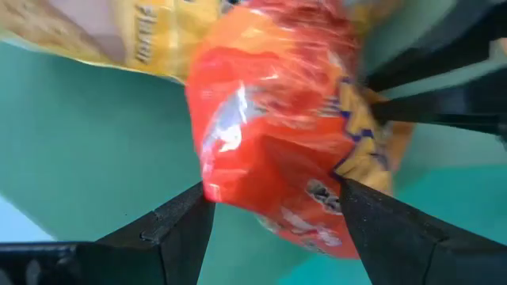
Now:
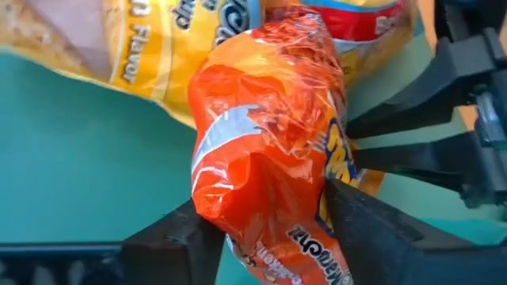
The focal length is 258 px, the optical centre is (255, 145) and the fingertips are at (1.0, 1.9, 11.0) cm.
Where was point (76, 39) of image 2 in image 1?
[90, 28]
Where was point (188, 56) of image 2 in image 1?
[194, 29]
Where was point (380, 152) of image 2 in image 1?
[404, 100]
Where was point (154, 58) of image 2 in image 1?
[164, 36]
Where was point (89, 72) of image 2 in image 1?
[106, 58]
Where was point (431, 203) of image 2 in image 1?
[468, 150]
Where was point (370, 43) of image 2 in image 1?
out of view
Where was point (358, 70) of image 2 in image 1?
[369, 20]
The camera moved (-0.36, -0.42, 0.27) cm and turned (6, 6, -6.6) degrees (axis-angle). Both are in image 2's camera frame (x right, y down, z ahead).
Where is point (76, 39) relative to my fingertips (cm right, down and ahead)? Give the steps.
Same point in image 1: (90, 28)
Lens distortion: small
Without the rotation = (90, 28) rotated by (-6, -6, 6.6) degrees = (72, 32)
Parallax in y = 32 - 39 = -7 px, too small to triangulate
Depth ≈ 9.5 cm
Right of the camera = (x - centre x) · depth / focal length = (76 - 255) · 9.5 / 258 = -6.6 cm
Down from the camera = (y - centre y) · depth / focal length = (39 - 145) · 9.5 / 258 = -3.9 cm
Offset = (right, down, depth) - fingertips = (-6.6, -3.9, 9.5) - (1.0, 1.9, 11.0) = (-7.6, -5.8, -1.5) cm
Between the fingers? no
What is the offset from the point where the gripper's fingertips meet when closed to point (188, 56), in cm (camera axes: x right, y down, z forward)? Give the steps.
Same point in image 1: (194, 29)
Lens distortion: small
Without the rotation = (194, 29) rotated by (-6, -6, 6.6) degrees = (180, 50)
Parallax in x = 180 - 188 = -8 px, too small to triangulate
Depth ≈ 11.2 cm
Right of the camera = (x - centre x) · depth / focal length = (188 - 255) · 11.2 / 258 = -2.9 cm
Down from the camera = (y - centre y) · depth / focal length = (56 - 145) · 11.2 / 258 = -3.9 cm
Offset = (right, down, depth) - fingertips = (-2.9, -3.9, 11.2) - (1.0, 1.9, 11.0) = (-3.9, -5.8, 0.2) cm
Between the fingers? no
